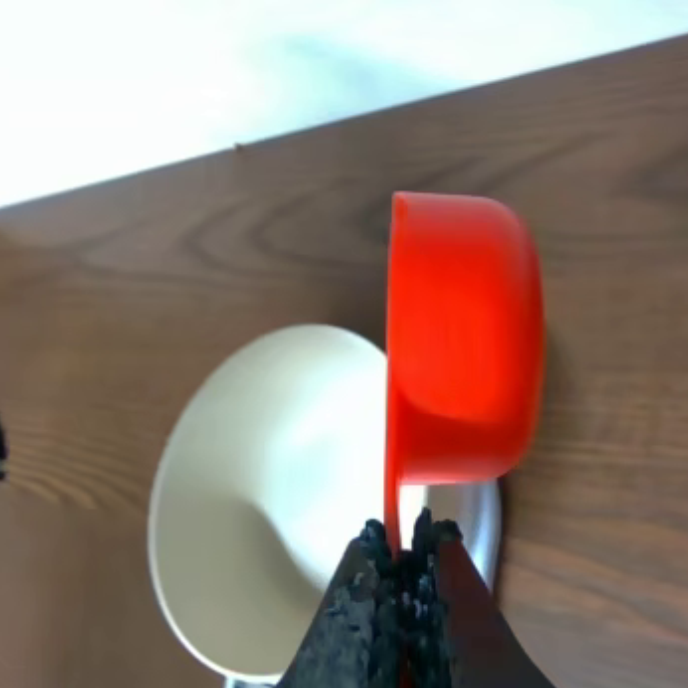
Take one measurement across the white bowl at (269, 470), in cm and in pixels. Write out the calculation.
Physical span ≈ 16.7 cm
Opposite edges: (175, 633), (361, 339)
Span in pixels = √((361 − 175)² + (633 − 339)²) = 348 px
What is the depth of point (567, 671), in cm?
30.5
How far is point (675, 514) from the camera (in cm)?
30.5
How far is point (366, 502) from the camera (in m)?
0.35
